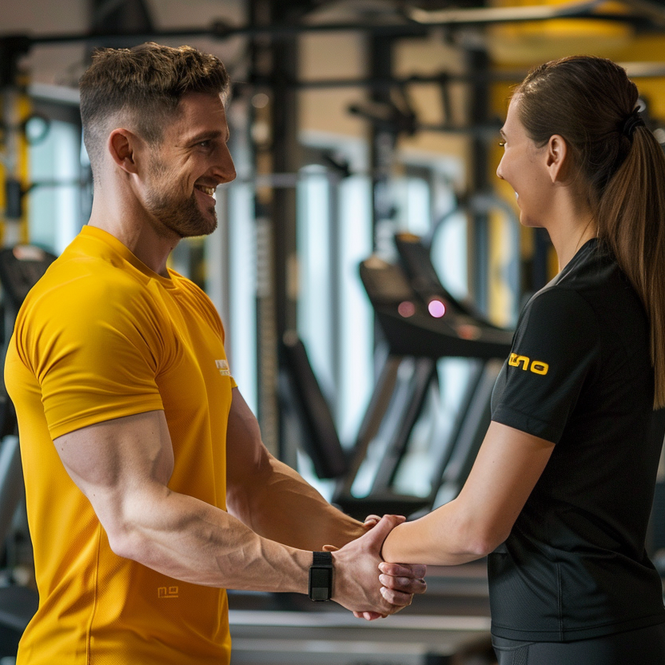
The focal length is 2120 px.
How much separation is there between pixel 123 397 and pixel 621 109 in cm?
77

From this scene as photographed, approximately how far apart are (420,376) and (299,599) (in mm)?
1903

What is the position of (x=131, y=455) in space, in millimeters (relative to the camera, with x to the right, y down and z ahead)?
(-250, 153, 2644)

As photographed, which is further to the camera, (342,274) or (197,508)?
(342,274)

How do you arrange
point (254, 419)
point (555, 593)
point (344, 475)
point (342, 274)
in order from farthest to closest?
point (342, 274) → point (344, 475) → point (254, 419) → point (555, 593)

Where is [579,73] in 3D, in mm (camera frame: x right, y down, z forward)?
(324, -340, 2792)

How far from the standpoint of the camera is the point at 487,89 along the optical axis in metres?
18.4

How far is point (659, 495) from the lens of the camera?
38.5 feet

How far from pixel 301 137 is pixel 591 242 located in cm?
1180

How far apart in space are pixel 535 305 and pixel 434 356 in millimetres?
7519

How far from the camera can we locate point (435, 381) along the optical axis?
37.1ft

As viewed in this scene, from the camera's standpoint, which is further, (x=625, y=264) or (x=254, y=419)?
(x=254, y=419)

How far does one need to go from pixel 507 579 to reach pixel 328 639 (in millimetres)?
5675

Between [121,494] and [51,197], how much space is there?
866 centimetres

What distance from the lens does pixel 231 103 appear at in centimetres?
1233

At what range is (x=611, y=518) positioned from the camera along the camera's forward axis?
267 centimetres

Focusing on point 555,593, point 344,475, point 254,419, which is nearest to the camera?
point 555,593

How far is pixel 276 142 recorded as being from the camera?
43.3 feet

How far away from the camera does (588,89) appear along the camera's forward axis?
2774 millimetres

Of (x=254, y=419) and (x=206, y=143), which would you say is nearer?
(x=206, y=143)

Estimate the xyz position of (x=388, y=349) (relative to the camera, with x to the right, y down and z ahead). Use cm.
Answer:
(27, 8, 1039)

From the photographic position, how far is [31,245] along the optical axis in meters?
8.06

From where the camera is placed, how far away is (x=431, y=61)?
1727cm
